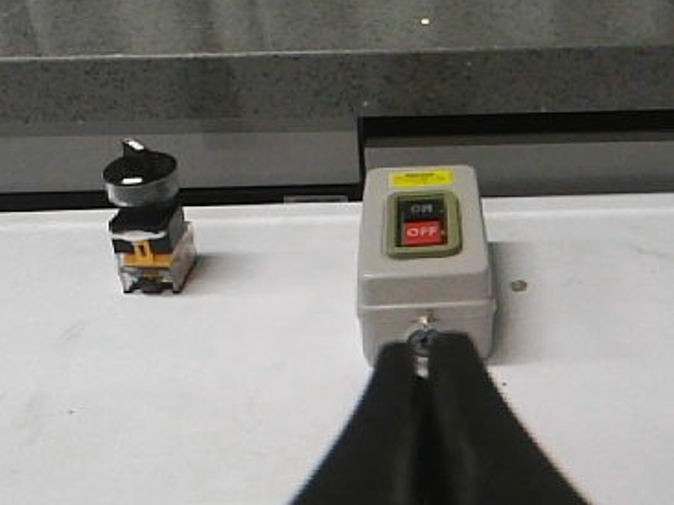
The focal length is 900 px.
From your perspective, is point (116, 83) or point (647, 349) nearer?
point (647, 349)

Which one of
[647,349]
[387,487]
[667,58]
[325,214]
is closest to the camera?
[387,487]

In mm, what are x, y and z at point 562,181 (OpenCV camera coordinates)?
(134, -41, 528)

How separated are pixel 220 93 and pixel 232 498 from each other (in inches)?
9.19

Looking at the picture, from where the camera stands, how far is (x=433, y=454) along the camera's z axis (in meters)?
0.089

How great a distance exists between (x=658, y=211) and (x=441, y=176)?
143 millimetres

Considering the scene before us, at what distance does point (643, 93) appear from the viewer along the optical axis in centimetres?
47.8

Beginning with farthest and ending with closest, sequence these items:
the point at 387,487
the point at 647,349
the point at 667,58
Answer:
the point at 667,58
the point at 647,349
the point at 387,487

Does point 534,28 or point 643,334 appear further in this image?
point 534,28

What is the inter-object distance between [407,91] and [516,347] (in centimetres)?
15.9

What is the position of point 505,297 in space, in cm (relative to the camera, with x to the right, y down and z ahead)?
(8.3, 2.2, 44.6)

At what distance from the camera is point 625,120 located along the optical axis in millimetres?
509

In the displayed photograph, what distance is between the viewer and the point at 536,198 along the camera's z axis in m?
0.528

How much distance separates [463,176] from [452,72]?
0.070 m

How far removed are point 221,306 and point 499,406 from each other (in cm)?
37.1

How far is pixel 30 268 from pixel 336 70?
7.60 inches

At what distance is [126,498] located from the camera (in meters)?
0.359

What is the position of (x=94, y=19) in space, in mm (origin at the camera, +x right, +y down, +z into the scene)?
(-149, -144, 567)

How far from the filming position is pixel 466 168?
1.485 ft

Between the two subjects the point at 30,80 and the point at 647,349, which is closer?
the point at 647,349

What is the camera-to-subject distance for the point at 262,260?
1.613 ft

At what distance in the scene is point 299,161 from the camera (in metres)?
0.536

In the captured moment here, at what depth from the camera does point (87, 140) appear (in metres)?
0.536
